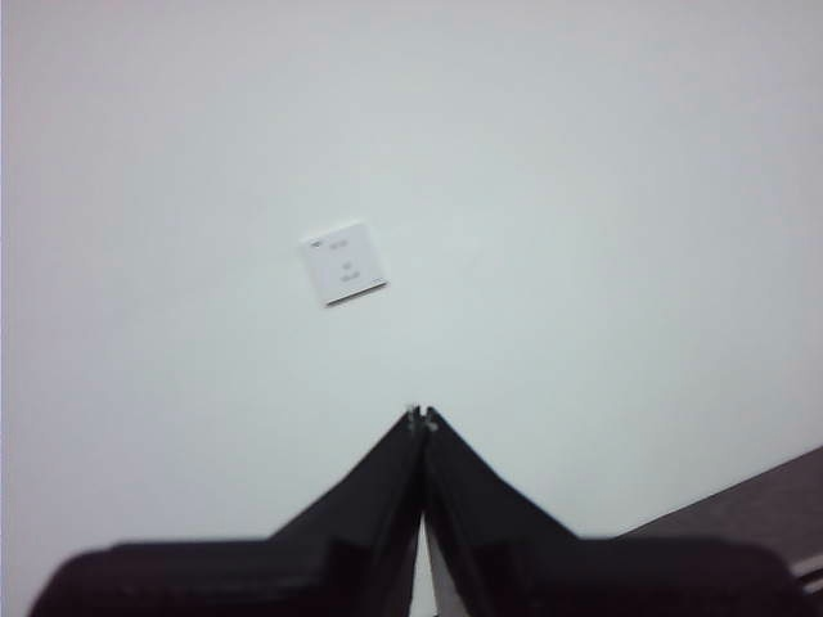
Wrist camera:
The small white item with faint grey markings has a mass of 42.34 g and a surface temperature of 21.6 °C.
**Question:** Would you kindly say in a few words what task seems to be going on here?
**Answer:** Possibly approaching the small white square

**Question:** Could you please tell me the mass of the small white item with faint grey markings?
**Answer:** 42.34 g

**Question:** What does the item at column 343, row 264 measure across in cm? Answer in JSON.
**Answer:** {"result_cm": 10.0}

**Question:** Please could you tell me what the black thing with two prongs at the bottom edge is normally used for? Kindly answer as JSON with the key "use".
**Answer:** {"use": "grasping and holding objects"}

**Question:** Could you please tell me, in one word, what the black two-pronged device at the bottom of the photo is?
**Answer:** Gripper

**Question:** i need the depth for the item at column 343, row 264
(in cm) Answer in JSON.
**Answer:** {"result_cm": 81.2}

